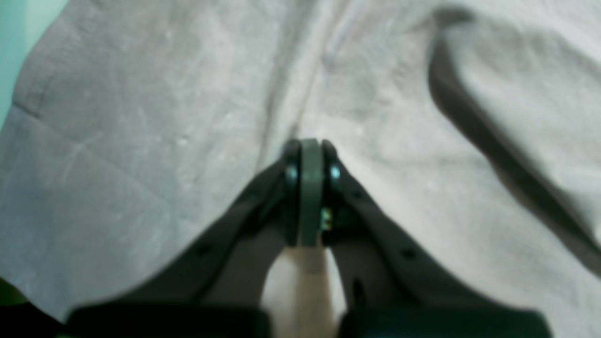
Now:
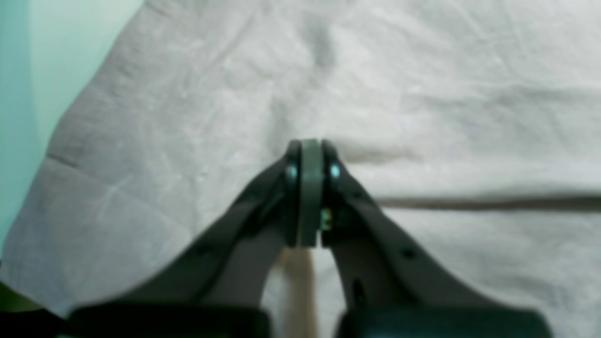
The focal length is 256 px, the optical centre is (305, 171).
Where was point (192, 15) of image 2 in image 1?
out of view
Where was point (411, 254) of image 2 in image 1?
on the gripper
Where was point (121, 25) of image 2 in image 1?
out of view
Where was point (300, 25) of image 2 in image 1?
out of view
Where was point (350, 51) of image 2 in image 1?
out of view
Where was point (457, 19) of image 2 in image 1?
out of view
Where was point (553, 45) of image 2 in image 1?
out of view
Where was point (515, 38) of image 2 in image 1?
out of view
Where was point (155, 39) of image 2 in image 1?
out of view
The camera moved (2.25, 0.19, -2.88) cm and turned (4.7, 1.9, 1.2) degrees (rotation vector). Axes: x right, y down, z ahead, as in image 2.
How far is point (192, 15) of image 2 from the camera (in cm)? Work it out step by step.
Match in image 1: out of view, so can't triangulate
Depth by eye ≈ 14.7 cm
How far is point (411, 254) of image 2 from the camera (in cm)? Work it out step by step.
Match in image 1: it moves with the camera, so can't triangulate
Depth by eye ≈ 6.4 cm
